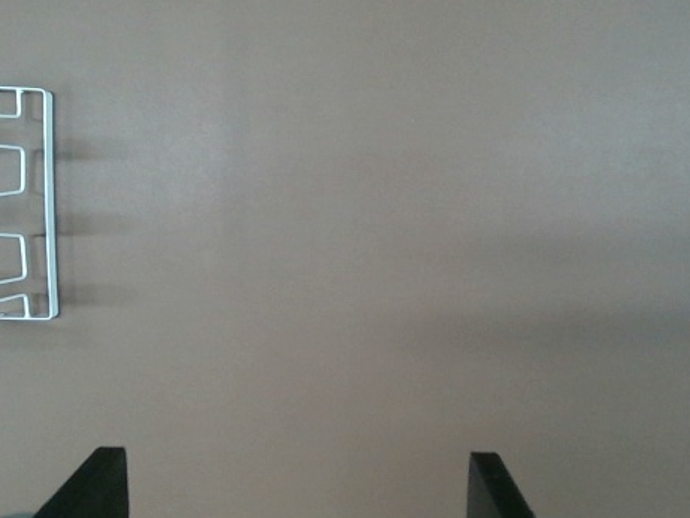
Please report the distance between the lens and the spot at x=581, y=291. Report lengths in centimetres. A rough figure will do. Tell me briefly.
I'd estimate 58 centimeters.
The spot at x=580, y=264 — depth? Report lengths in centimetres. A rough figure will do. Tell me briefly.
I'd estimate 58 centimeters.
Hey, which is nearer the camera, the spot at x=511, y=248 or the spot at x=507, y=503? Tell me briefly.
The closer one is the spot at x=507, y=503.
